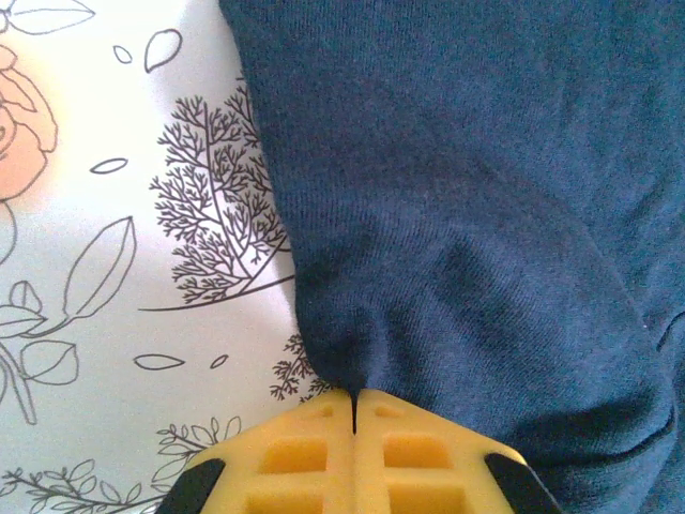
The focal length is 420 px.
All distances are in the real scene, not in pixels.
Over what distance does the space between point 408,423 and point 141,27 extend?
8.3cm

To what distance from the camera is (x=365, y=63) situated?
8.6cm

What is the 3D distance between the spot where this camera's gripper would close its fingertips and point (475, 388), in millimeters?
31

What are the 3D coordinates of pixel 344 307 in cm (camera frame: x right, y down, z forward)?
(0.0, 1.0, 8.7)

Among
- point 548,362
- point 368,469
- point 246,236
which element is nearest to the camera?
point 368,469

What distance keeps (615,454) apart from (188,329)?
11.9 cm

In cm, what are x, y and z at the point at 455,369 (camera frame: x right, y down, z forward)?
(2.5, 2.6, 9.7)

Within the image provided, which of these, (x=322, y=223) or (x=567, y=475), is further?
(x=567, y=475)

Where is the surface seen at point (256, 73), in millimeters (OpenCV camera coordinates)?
(-16, -34, 76)

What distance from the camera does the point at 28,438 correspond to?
75mm

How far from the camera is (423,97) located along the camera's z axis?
92mm

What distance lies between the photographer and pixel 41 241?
2.80 inches

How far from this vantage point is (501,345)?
9.9 cm

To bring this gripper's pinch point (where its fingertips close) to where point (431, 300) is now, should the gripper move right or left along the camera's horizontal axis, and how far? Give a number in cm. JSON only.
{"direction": "right", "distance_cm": 1.7}

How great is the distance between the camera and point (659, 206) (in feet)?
0.395

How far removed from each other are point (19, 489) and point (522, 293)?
108 millimetres

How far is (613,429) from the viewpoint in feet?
0.374

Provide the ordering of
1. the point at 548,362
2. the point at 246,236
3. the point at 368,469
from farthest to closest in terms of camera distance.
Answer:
1. the point at 548,362
2. the point at 246,236
3. the point at 368,469

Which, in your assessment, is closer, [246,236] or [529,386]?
[246,236]

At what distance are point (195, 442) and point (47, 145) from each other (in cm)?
6.2

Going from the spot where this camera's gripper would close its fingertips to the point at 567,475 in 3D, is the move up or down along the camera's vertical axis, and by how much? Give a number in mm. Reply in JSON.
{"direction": "down", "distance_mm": 25}

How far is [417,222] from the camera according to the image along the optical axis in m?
0.086

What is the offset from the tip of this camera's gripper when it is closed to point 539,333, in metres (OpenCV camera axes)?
(0.045, -0.016, 0.006)

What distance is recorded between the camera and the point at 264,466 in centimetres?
6.7

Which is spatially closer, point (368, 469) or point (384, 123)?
point (368, 469)

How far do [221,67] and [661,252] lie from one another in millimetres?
131

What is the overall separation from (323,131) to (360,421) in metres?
0.055
